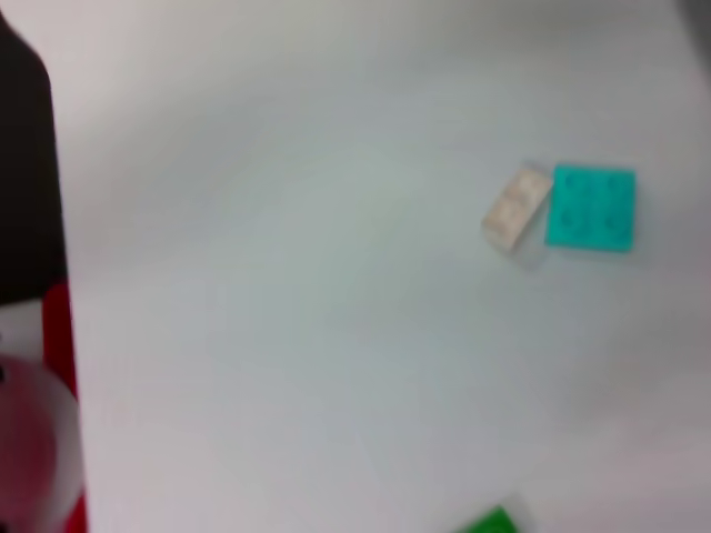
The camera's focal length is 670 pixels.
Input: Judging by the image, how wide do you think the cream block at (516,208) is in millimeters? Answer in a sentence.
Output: To grasp the cream block at (516,208), the gripper must open about 15 mm.
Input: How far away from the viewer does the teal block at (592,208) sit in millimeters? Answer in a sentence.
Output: The camera is separated from the teal block at (592,208) by 267 mm.
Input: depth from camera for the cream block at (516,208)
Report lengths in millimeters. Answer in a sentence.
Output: The cream block at (516,208) sits 274 mm from the camera.
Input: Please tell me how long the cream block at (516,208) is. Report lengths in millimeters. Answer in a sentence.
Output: The estimated length of the cream block at (516,208) is 34 mm.
